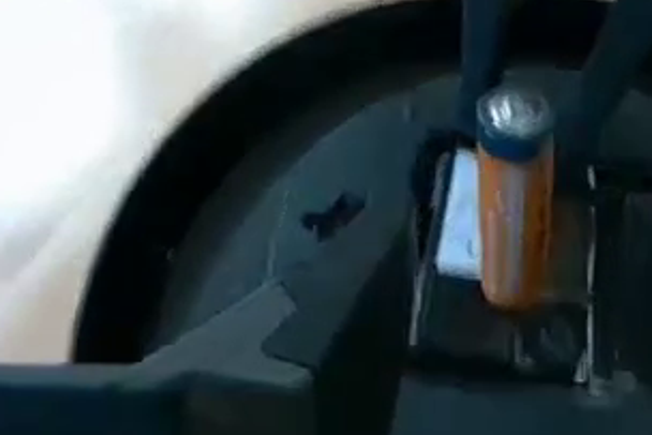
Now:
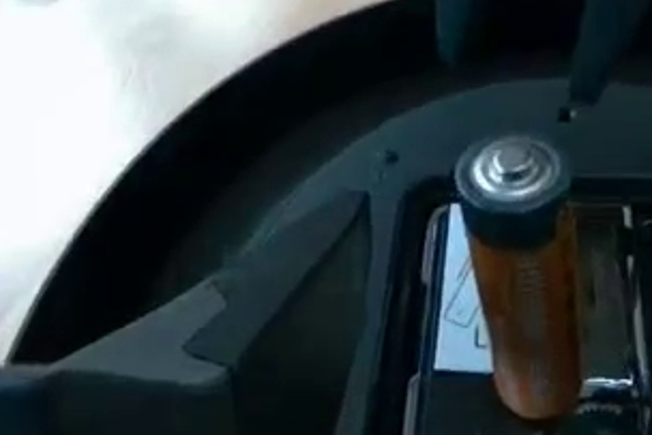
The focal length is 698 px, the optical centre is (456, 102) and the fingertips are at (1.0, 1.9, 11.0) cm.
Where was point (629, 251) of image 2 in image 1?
[591, 203]
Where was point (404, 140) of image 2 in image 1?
[420, 102]
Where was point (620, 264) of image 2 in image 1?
[584, 210]
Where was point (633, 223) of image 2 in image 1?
[596, 184]
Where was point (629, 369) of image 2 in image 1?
[580, 284]
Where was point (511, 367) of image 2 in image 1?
[494, 261]
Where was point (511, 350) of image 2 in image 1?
[496, 244]
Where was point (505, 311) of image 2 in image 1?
[497, 210]
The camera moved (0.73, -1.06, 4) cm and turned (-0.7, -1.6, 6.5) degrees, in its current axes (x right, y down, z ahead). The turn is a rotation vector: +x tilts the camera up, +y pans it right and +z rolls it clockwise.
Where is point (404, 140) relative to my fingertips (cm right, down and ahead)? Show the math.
Match in image 1: (420, 102)
Lens distortion: small
Without the rotation = (420, 102) rotated by (0.7, 1.6, -6.5) degrees = (439, 96)
Shift in y = 96 - 140 = -44 px
Pixels from centre = 96 - 102 = -6 px
Depth = (focal length * move down - pixels from centre * move ahead) / shift = (698 * (-1.06) - (-6) * 4) / (-44) = (-739.88 - (-24)) / (-44) = -715.88 / (-44) = 16.3 cm
Right of the camera = (x - centre x) * depth / focal length = (404 - 456) * 16.3 / 698 = -1.2 cm
Down from the camera = (y - centre y) * depth / focal length = (140 - 102) * 16.3 / 698 = 0.9 cm
Offset = (right, down, depth) - fingertips = (-1.2, 0.9, 16.3) - (1.0, 1.9, 11.0) = (-2.2, -1.0, 5.3) cm
Between the fingers? no
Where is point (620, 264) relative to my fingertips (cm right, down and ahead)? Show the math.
Match in image 1: (584, 210)
Lens distortion: small
Without the rotation = (584, 210) rotated by (0.7, 1.6, -6.5) degrees = (615, 186)
Shift in y = 186 - 264 = -78 px
Pixels from centre = 186 - 102 = 84 px
Depth = (focal length * move down - pixels from centre * move ahead) / shift = (698 * (-1.06) - 84 * 4) / (-78) = (-739.88 - 336) / (-78) = -1075.88 / (-78) = 13.8 cm
Right of the camera = (x - centre x) * depth / focal length = (620 - 456) * 13.8 / 698 = 3.2 cm
Down from the camera = (y - centre y) * depth / focal length = (264 - 102) * 13.8 / 698 = 3.2 cm
Offset = (right, down, depth) - fingertips = (3.2, 3.2, 13.8) - (1.0, 1.9, 11.0) = (2.2, 1.3, 2.8) cm
Between the fingers? no
